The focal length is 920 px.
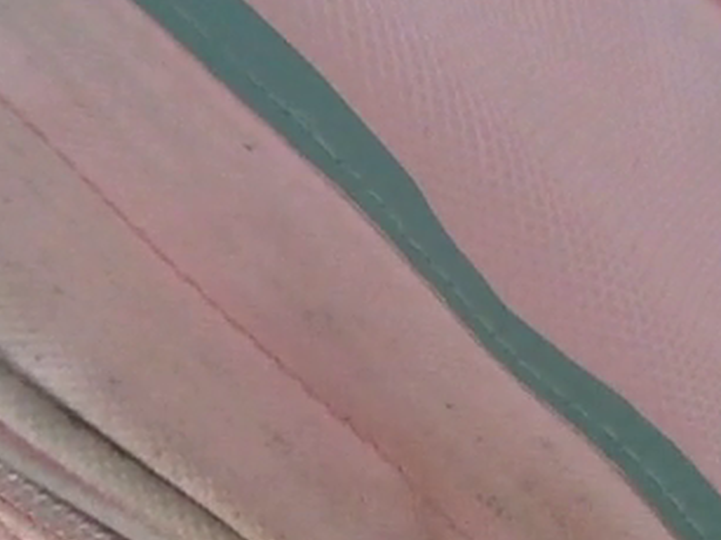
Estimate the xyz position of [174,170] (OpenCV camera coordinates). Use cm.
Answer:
(-2.0, -1.1, 10.5)

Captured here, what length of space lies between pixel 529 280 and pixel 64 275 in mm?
60

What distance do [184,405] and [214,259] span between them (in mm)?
17

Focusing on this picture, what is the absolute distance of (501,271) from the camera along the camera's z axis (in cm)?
12.4

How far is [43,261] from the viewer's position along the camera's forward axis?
9.9 centimetres

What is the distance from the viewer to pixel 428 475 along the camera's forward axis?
10.4 cm

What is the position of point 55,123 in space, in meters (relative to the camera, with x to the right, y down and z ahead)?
(-0.033, -0.016, 0.105)

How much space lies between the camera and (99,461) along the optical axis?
0.310 feet

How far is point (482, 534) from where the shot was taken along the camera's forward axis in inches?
4.12

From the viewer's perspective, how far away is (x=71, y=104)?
0.343ft

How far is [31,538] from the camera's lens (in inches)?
3.80

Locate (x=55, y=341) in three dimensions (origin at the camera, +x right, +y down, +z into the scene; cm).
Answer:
(-3.1, 0.8, 9.6)

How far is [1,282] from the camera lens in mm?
97

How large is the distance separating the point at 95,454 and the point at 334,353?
0.03 metres

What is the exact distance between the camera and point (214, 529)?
0.09 meters
